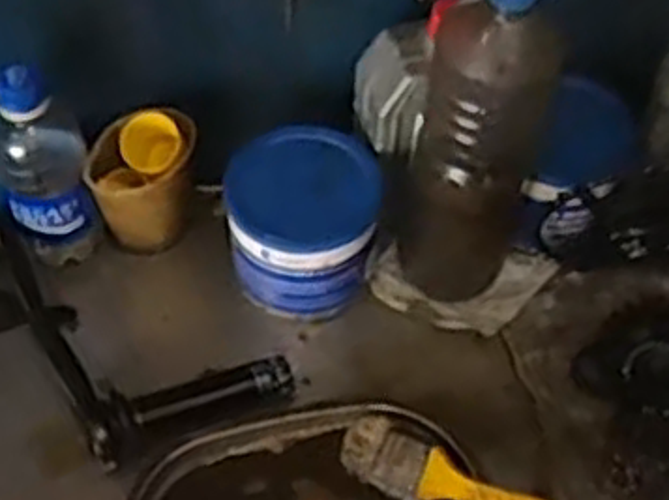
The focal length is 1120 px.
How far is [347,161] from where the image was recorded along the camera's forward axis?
2.465ft

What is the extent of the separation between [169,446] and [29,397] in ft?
0.394

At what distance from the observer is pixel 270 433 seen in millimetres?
710

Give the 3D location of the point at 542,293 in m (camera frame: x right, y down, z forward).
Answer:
(0.151, 0.032, 0.806)

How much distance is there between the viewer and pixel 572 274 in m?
0.821

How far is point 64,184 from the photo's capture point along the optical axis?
76.3 centimetres

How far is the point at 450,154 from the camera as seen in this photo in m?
0.683

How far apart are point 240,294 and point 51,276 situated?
137mm

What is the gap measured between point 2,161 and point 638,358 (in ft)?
1.452

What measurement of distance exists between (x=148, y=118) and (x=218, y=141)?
56 millimetres

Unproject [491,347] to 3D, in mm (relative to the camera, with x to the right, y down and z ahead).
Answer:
(110, 68, 774)

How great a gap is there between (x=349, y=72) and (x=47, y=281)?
26.3cm

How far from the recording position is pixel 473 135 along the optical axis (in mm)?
667

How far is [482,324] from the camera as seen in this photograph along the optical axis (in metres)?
0.770

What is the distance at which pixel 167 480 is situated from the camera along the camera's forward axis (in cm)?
68.5

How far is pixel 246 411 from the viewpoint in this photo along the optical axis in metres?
0.720

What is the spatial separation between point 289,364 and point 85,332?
0.153 meters

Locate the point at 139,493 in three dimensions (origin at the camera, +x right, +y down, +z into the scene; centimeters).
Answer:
(-12.0, 15.0, 67.9)
